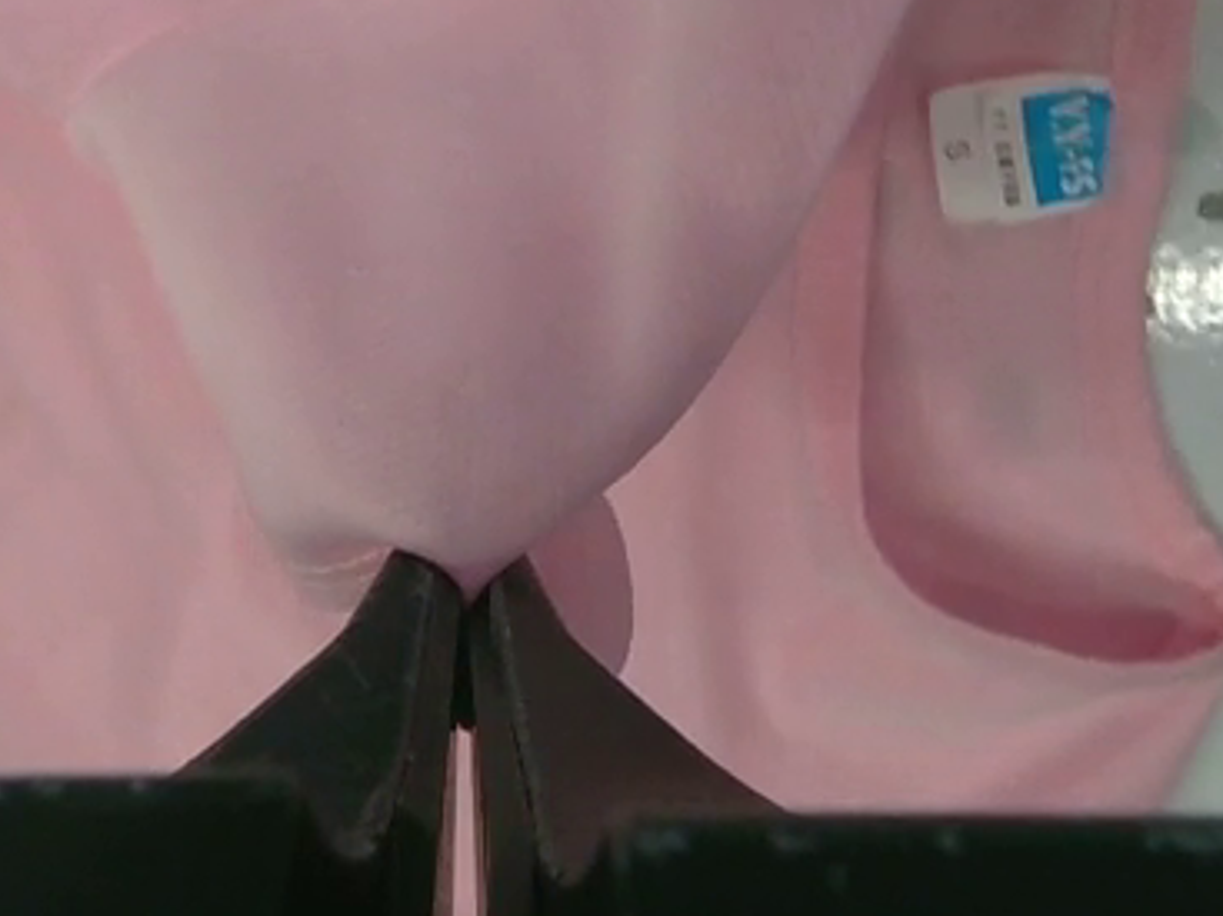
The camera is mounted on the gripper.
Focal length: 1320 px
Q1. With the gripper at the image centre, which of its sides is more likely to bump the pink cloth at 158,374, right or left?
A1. left

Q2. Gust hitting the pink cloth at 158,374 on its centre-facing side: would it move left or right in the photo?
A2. left

